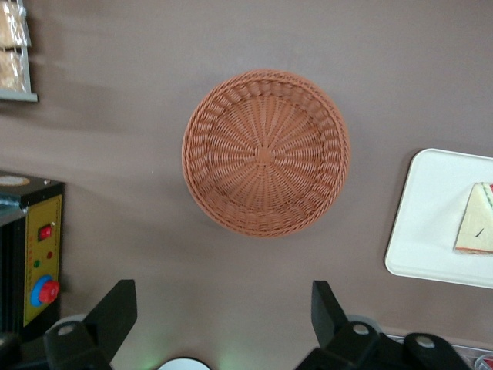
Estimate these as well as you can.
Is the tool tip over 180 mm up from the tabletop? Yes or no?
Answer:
Yes.
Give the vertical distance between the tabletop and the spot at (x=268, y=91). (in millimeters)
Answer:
22 mm.
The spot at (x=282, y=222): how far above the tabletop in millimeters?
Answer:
36 mm.
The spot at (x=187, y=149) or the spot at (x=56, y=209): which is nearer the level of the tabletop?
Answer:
The spot at (x=56, y=209).
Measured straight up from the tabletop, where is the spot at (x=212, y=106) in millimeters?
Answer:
43 mm.
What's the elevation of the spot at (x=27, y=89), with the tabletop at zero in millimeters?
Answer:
23 mm.
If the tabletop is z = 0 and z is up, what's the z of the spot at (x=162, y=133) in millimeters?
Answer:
0 mm.
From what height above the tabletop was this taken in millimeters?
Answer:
574 mm.
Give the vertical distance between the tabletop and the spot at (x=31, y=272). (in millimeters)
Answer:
98 mm.
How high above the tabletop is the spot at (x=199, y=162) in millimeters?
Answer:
30 mm.
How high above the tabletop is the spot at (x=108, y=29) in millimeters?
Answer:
0 mm.
